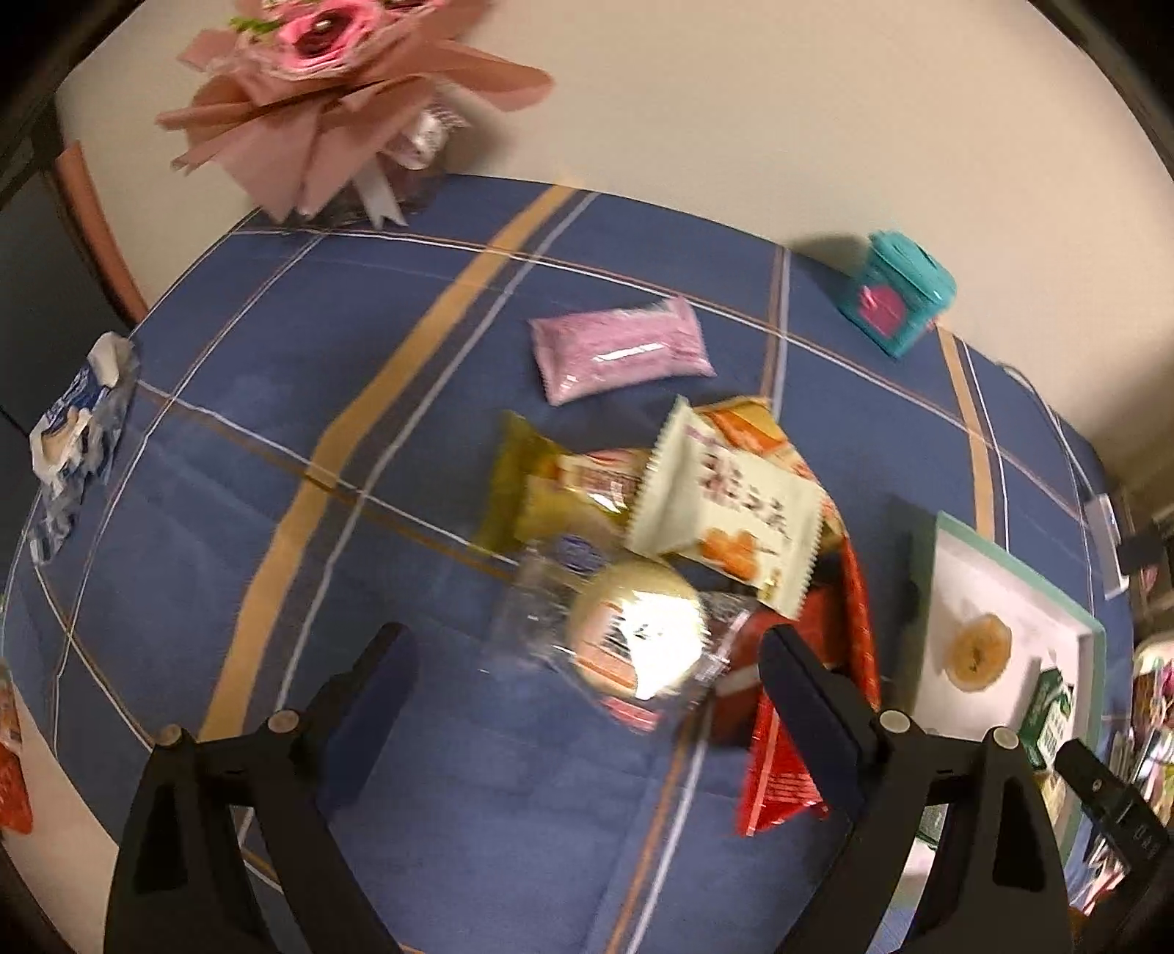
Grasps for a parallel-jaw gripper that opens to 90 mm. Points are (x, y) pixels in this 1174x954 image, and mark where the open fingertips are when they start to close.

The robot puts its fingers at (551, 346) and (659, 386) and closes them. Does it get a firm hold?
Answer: No

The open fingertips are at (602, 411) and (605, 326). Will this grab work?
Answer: Yes

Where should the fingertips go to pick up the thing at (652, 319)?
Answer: [[643, 303], [678, 401]]

